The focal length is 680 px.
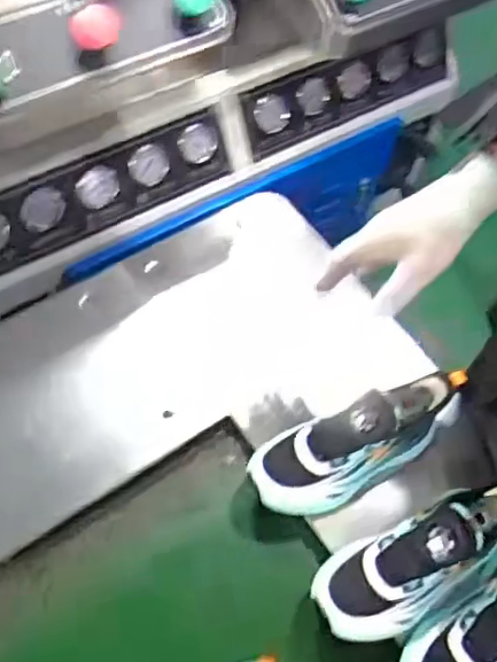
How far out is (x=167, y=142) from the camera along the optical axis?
3.187 feet

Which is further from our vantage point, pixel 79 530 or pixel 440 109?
pixel 440 109

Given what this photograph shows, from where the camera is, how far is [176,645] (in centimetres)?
70.0

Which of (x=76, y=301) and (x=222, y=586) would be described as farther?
(x=76, y=301)

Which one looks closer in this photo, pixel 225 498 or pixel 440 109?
pixel 225 498

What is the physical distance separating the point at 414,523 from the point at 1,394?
0.47 meters

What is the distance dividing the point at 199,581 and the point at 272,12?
78.6 cm

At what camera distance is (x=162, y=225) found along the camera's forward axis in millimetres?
1021

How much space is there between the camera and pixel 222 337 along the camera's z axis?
84.6 centimetres

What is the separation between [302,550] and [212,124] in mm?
613

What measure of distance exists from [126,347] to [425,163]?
799mm

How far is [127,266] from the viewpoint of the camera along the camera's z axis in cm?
82.5

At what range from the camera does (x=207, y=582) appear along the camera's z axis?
715 mm

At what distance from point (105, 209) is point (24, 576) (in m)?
0.50

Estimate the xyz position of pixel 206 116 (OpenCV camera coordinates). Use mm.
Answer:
(-63, -318, 992)

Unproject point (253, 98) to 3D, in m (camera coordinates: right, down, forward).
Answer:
(0.006, -0.354, 1.018)

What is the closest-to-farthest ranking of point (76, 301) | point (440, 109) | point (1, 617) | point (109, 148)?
point (1, 617) → point (76, 301) → point (109, 148) → point (440, 109)

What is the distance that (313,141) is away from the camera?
1104 millimetres

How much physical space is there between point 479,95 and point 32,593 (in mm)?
1105

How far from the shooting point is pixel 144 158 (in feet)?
3.15

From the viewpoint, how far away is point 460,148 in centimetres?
133.7

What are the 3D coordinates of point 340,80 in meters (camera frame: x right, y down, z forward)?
(0.147, -0.403, 1.080)

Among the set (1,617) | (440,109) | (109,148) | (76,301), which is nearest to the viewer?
(1,617)
